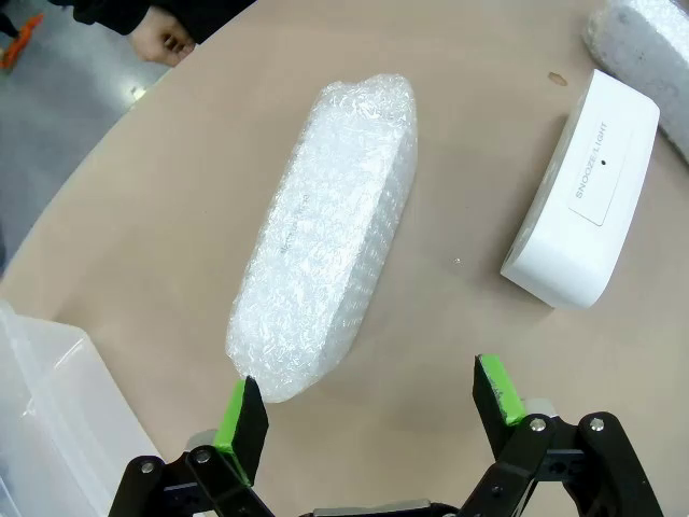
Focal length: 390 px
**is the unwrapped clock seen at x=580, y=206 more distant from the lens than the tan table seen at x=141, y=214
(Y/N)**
N

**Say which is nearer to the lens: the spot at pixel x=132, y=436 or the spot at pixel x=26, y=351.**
spot at pixel x=26, y=351

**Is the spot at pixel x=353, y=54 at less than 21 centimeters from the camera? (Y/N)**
N

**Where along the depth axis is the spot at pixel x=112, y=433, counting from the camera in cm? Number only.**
22.2

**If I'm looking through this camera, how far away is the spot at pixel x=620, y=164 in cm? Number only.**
16.0

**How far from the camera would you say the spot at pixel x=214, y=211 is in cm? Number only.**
27.5

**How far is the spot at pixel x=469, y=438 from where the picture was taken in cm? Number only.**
22.5

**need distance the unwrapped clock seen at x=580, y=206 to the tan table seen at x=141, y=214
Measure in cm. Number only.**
30.7

